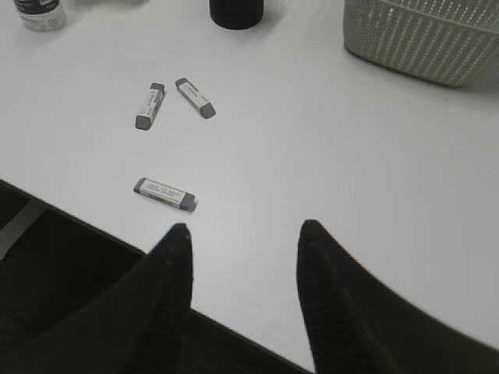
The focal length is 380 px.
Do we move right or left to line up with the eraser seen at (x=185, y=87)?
My answer: left.
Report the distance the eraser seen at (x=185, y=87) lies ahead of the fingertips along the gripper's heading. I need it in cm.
34.5 cm ahead.
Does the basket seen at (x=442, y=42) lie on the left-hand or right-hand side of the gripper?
From what I can see, right.
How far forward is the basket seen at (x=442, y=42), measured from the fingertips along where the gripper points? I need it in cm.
33.4 cm forward.
